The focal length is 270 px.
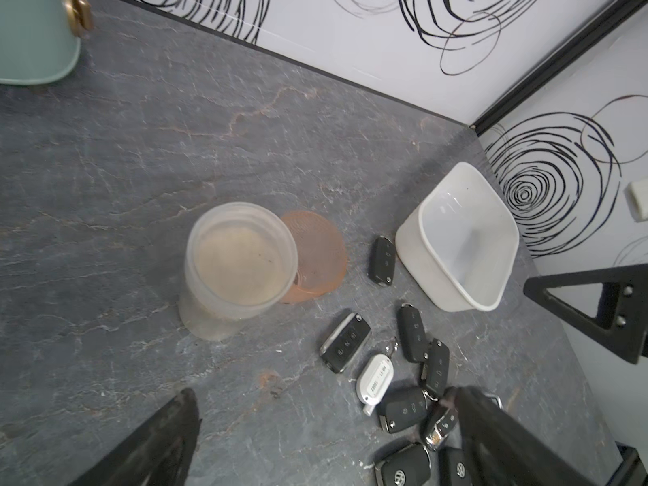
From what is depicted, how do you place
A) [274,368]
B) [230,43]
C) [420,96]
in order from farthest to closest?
1. [420,96]
2. [230,43]
3. [274,368]

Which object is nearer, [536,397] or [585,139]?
[536,397]

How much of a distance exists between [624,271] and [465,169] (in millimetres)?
316

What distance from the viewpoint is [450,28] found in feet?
1.687

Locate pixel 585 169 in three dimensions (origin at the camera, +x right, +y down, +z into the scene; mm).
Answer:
(560, -148, 580)

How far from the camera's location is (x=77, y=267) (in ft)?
0.721

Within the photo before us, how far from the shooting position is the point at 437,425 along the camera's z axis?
307mm

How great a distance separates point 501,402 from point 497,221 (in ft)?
0.925

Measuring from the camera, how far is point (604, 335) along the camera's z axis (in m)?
0.202

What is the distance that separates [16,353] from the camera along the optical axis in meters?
0.186

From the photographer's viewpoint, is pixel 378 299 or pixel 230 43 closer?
pixel 378 299

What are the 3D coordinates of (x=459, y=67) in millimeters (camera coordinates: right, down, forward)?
(294, -357, 593)

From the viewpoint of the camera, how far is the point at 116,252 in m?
0.236

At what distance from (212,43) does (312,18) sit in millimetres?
172

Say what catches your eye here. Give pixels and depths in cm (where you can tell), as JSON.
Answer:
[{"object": "orange cup", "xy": [320, 252]}, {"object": "upright frosted cup", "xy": [241, 260], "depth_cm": 15.9}, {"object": "storage box", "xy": [415, 244], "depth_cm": 35.8}]

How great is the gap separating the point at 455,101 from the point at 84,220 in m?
0.753

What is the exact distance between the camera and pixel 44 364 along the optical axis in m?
0.191

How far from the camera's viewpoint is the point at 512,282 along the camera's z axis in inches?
20.80
